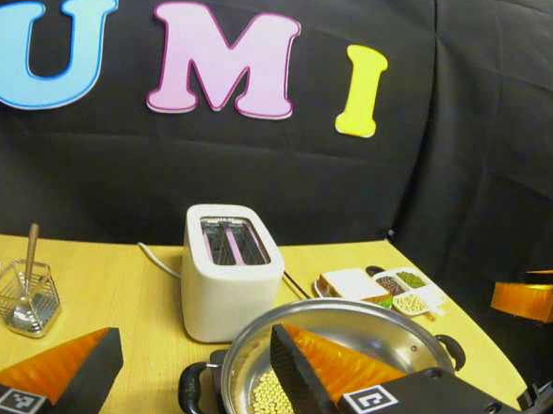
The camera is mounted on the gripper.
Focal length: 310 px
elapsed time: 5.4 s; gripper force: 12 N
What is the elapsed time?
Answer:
5.4 s
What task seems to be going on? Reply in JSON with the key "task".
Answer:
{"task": "preparing food"}
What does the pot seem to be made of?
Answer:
Shiny metal
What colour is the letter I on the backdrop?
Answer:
Yellow
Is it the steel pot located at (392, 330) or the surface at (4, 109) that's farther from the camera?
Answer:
surface at (4, 109)
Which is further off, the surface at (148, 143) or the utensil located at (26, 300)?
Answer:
surface at (148, 143)
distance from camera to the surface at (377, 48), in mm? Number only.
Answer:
745
